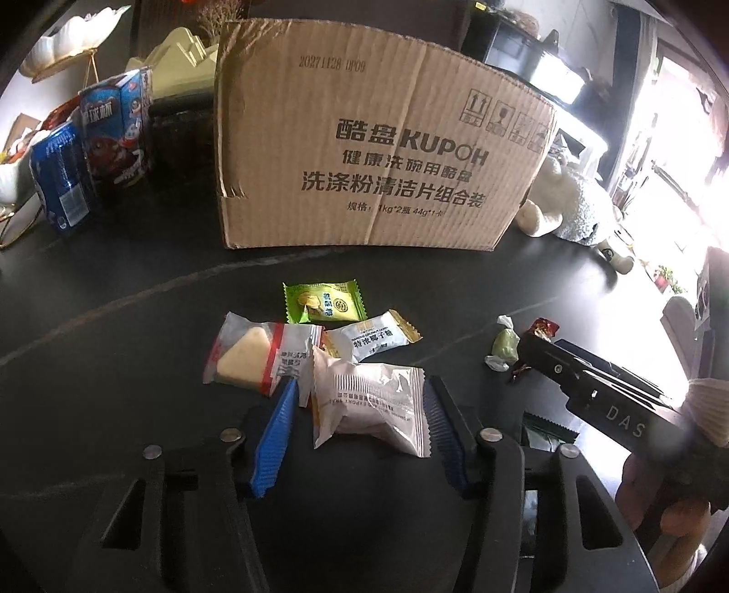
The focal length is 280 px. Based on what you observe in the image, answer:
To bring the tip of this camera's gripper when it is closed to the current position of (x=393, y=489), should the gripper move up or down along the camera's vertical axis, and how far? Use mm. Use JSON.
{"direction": "down", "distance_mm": 51}

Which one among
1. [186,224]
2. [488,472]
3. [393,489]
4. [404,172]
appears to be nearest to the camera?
[488,472]

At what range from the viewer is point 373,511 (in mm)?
105

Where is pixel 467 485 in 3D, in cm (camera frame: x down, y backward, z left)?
(4.8, -6.2, -2.9)

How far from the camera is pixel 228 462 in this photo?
0.201 ft

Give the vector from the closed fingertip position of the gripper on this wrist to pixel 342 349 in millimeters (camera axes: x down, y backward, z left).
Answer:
(-14, -15, 9)

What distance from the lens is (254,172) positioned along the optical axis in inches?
5.33

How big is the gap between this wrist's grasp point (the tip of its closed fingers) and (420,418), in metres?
0.04

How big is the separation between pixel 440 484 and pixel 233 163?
0.661 feet

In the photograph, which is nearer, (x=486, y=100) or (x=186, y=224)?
(x=486, y=100)

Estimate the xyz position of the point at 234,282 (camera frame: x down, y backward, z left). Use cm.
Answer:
(-1.8, -16.7, 8.2)

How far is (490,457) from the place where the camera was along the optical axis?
0.218 feet

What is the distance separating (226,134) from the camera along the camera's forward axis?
0.368 feet

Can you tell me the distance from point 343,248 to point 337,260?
0.52 inches

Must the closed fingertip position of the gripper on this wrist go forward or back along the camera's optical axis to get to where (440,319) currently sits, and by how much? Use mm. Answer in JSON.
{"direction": "forward", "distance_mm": 53}

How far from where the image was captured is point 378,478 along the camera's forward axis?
0.12m

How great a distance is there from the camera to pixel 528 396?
0.16 m

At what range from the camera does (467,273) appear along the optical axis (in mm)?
220

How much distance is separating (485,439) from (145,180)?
37.2 cm

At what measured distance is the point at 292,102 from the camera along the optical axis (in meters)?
0.11

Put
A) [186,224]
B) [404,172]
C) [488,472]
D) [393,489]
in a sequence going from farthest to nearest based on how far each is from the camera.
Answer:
[186,224]
[404,172]
[393,489]
[488,472]

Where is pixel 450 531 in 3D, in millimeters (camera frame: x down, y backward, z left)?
(110, -102, -44)

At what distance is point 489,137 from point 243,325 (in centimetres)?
18.9

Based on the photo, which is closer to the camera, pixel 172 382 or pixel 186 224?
pixel 172 382

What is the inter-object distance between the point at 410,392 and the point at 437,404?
0.04 meters

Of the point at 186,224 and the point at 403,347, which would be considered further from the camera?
the point at 186,224

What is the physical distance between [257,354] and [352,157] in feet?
0.39
